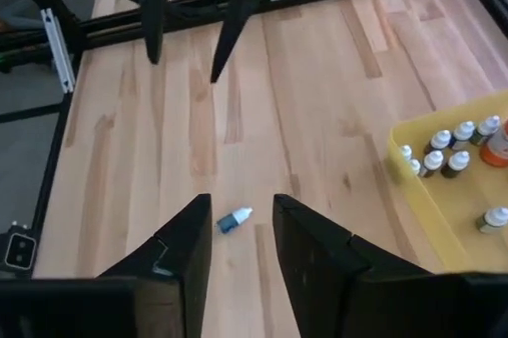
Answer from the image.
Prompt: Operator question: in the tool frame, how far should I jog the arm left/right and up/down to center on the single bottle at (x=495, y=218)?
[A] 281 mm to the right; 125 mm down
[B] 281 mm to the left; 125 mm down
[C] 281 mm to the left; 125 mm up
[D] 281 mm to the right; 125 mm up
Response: [A] 281 mm to the right; 125 mm down

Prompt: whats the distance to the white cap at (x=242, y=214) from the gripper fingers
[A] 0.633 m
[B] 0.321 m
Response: [B] 0.321 m

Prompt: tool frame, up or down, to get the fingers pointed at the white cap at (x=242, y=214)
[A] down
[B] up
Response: [A] down

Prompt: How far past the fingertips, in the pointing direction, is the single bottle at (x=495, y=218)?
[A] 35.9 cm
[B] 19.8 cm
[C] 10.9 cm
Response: [B] 19.8 cm

